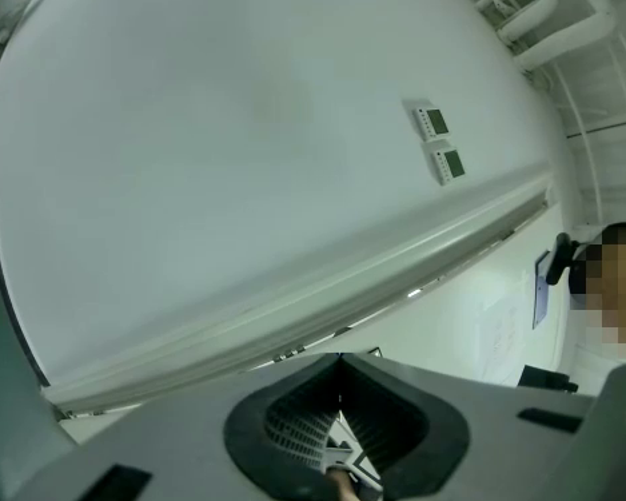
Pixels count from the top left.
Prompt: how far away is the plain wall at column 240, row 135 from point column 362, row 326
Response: Roughly 17.8 inches in a straight line.

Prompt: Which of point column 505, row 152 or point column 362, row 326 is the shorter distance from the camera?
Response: Point column 362, row 326 is closer to the camera.

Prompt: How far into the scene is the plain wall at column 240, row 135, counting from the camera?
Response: 14.3 inches from the camera.

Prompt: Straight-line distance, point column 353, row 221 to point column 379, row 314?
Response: Around 7.9 inches, point to point.

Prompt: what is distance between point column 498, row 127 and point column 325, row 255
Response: They're about 28.8 inches apart.

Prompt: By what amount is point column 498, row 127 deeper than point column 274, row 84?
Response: Point column 498, row 127 sits 3.2 inches further back.

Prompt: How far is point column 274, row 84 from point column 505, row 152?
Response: Looks like 28.7 inches.

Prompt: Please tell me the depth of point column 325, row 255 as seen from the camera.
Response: Somewhere near 15.8 inches.

